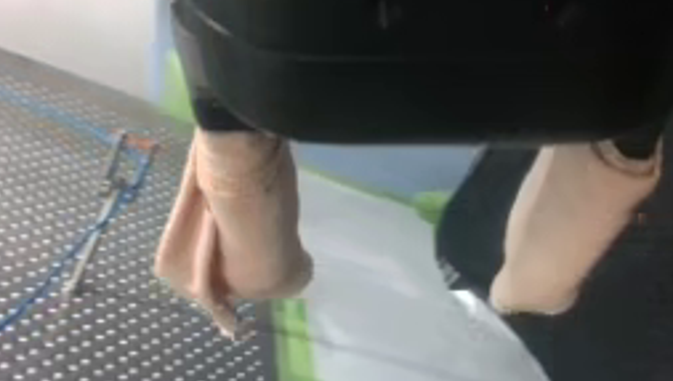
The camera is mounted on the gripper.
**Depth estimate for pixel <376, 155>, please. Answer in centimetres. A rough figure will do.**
I'd estimate 129 centimetres.

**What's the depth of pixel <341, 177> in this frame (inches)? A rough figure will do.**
It's roughly 47 inches from the lens.

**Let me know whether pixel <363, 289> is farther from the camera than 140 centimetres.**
No.

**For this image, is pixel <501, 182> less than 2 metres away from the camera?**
Yes.

